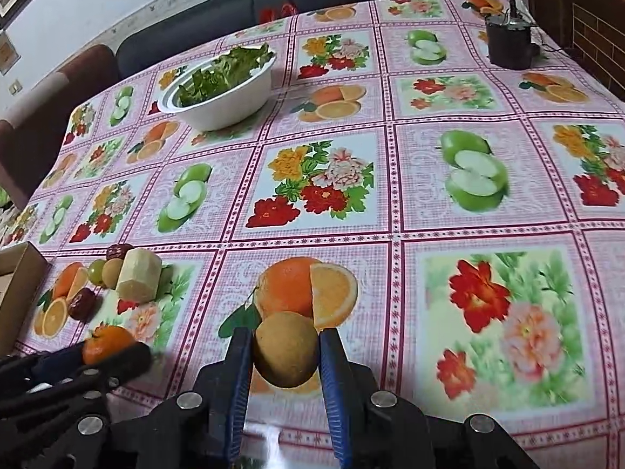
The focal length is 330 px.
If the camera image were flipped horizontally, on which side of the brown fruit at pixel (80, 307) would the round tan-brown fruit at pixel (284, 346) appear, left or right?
left
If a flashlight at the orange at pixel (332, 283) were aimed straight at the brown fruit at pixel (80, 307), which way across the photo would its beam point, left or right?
left
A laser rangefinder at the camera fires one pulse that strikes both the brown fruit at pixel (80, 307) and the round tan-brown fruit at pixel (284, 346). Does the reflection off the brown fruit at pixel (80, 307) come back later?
yes
